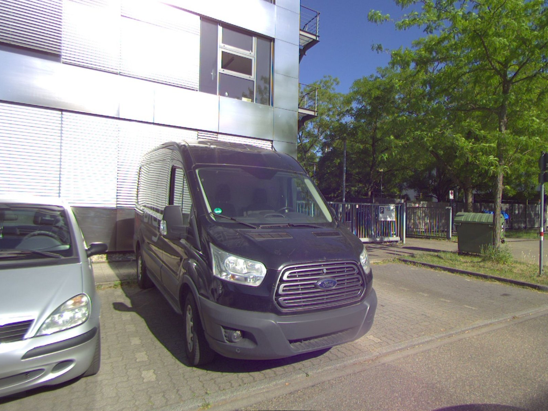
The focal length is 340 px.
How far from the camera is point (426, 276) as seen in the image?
7.59 m

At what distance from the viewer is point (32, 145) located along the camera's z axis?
316 inches

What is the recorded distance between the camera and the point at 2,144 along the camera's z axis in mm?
7754

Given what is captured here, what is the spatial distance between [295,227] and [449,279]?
5.67m

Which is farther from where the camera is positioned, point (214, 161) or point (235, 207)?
point (235, 207)

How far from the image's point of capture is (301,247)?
10.4 feet

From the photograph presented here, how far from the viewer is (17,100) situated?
791cm

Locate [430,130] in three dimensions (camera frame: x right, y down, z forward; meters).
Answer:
(4.16, -1.93, 8.87)

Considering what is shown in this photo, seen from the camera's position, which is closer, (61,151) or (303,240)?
(303,240)

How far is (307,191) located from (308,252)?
5.08 feet

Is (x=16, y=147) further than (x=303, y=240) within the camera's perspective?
Yes

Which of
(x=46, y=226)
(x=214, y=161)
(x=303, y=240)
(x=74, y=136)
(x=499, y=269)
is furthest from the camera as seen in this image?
(x=74, y=136)

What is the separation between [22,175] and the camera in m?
7.95

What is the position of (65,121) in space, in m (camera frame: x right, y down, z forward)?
(-5.04, -1.96, 8.34)

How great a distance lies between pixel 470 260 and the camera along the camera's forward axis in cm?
916

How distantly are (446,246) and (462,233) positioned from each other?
6.24 feet

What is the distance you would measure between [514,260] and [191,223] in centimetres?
1016

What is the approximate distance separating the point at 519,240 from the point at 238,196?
17564 mm

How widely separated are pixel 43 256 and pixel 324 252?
255 centimetres

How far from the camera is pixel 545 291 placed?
650 cm

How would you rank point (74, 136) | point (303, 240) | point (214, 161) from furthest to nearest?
point (74, 136)
point (214, 161)
point (303, 240)

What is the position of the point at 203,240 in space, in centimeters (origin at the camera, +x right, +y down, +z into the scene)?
(-64, 31, 310)

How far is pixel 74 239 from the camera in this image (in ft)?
11.6
